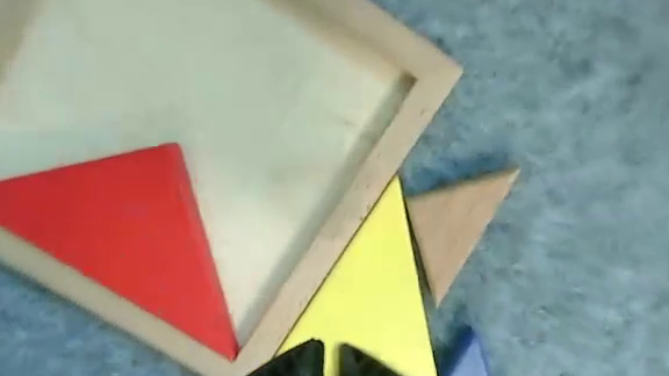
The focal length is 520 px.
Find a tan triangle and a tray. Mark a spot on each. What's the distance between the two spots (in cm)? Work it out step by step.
Tan triangle: pixel (454, 217), depth ≈ 15.6 cm
Tray: pixel (425, 89), depth ≈ 14.8 cm
Offset across the image ≈ 3.7 cm
Depth offset = 15.6 − 14.8 = 0.8 cm
Distance = √(offset across the image² + depth offset²) = √(3.7² + 0.8²) = 3.8 cm
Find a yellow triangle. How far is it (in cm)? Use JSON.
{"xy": [367, 305], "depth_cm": 16.2}
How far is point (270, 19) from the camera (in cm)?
15.0
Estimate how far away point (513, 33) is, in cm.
15.2
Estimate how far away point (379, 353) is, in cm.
16.5
